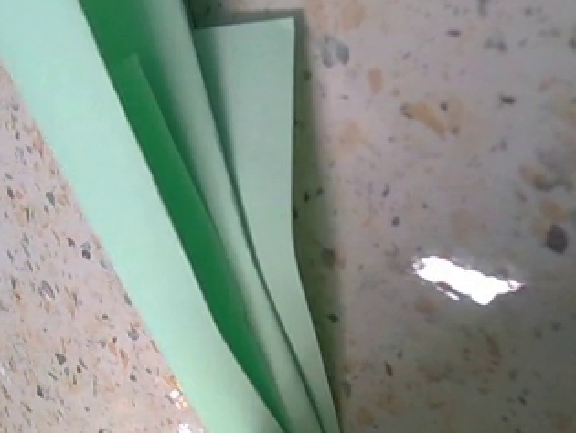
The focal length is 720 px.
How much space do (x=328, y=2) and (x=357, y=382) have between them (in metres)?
0.040

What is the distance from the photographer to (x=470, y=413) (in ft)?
0.225

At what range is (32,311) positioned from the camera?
0.460 feet

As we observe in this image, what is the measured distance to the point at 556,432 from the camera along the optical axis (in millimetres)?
62

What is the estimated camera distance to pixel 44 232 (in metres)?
0.127

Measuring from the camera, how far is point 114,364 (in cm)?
12.0

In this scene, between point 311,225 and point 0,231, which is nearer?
point 311,225

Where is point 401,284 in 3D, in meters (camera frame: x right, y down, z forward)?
(0.011, 0.007, 0.071)

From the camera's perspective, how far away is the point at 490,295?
0.064m

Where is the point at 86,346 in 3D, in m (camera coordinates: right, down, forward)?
(-0.036, 0.023, 0.126)

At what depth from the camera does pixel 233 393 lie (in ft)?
0.291

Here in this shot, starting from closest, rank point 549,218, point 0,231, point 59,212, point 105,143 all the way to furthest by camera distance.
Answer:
1. point 549,218
2. point 105,143
3. point 59,212
4. point 0,231

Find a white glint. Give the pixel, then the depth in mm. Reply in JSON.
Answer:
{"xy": [467, 278], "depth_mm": 65}

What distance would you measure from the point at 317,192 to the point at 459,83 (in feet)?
0.068

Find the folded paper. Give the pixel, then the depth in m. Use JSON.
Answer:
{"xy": [79, 33], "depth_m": 0.083}

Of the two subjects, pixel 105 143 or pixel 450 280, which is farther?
pixel 105 143

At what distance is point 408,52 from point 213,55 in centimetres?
2.4

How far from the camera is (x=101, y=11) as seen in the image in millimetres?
80
